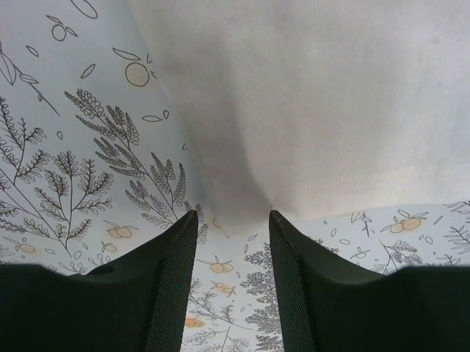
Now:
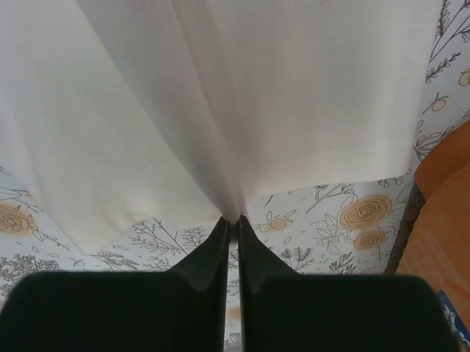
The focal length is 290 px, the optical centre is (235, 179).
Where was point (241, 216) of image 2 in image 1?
on the gripper
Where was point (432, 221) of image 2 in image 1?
out of view
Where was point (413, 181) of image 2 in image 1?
out of view
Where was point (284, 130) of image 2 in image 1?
out of view
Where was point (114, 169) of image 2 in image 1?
out of view
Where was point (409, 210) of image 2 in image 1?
out of view
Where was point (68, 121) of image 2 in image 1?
out of view
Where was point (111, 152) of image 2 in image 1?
out of view
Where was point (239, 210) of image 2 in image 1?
moved
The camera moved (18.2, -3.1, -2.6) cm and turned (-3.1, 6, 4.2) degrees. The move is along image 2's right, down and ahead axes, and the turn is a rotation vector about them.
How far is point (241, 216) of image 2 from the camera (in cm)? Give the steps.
In image 1: it moves with the camera, so can't triangulate
Depth by eye ≈ 13.8 cm
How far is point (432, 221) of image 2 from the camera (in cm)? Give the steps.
In image 1: out of view, so can't triangulate
Depth by eye ≈ 16.5 cm
